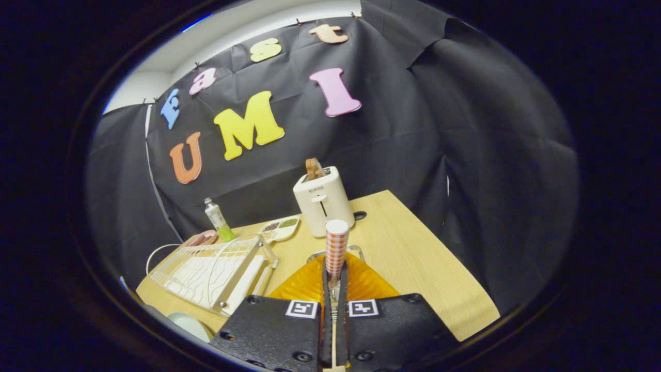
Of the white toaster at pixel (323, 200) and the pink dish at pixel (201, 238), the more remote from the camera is the pink dish.
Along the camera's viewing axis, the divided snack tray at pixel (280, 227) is 54.9 centimeters out.
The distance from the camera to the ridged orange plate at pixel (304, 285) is 8.7 centimeters.
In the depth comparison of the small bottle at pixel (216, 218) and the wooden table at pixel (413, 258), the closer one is the wooden table.
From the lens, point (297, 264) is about 33.7 centimeters away.
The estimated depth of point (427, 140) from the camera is 67.8 centimeters.
